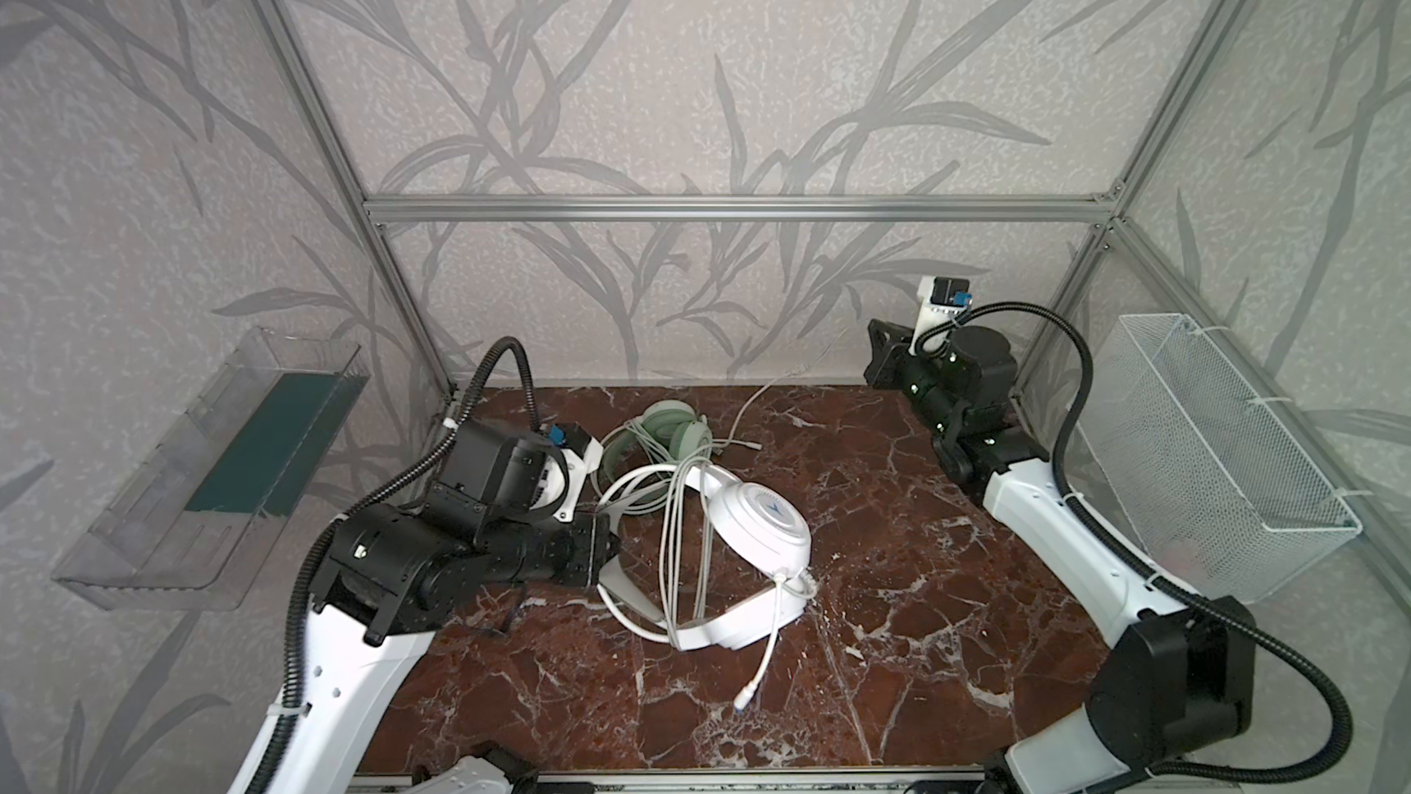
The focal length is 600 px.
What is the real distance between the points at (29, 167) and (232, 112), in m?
0.268
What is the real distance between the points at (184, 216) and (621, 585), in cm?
63.0
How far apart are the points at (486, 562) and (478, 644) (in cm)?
54.8
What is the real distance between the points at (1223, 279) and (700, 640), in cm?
83.7
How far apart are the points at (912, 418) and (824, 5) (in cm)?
70.6
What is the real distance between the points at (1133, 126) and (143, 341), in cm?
128.6
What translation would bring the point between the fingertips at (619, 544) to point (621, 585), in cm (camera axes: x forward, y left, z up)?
-3.5, -0.7, -3.4
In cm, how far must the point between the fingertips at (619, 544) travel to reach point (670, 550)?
10.1
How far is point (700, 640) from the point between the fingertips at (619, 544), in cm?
14.3
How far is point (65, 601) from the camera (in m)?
0.536
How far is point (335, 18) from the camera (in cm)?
77.2
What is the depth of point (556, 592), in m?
0.957
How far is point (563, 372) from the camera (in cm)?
127.3
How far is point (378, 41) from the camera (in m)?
0.792
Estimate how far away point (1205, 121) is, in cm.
81.9
